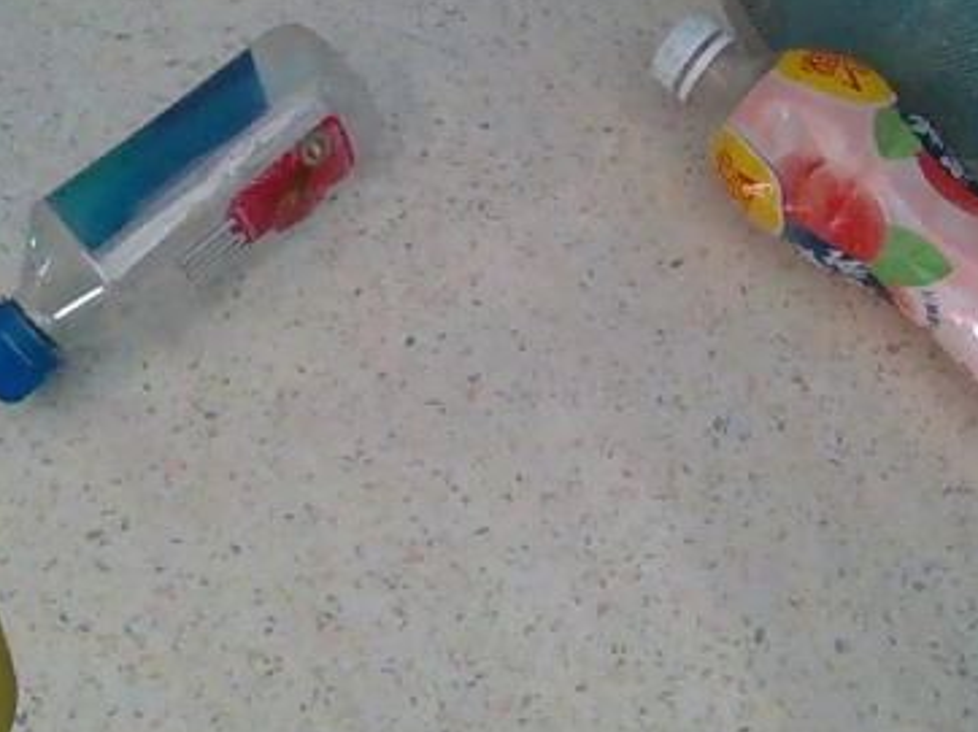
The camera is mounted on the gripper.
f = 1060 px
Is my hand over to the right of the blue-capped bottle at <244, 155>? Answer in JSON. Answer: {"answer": true}
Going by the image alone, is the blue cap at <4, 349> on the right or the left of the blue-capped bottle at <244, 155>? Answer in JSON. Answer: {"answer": "left"}
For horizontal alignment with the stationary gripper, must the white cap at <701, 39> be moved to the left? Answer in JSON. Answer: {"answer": true}
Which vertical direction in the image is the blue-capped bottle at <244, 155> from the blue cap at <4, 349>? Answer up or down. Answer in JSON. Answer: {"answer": "up"}
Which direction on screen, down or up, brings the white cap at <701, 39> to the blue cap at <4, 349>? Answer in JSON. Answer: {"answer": "down"}
